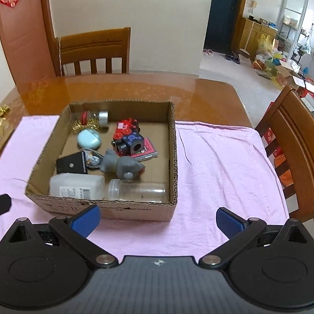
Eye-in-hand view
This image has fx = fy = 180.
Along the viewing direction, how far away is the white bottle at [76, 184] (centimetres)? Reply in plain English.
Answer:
It's 25.2 cm away.
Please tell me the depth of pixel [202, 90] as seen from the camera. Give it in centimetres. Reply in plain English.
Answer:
It's roughly 56.0 cm from the lens.
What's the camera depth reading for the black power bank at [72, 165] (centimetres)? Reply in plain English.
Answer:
I'd say 31.6 cm.
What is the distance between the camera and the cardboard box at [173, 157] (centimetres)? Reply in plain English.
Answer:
The camera is 29.1 cm from the cardboard box at [173, 157].
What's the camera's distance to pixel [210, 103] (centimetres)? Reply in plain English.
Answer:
Depth: 51.7 cm.
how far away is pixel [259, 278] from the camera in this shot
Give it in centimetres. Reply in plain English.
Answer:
Approximately 4.3 cm.
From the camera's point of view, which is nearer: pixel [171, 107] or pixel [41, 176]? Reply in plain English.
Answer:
Pixel [41, 176] is the nearer one.
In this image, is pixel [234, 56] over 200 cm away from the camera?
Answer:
yes
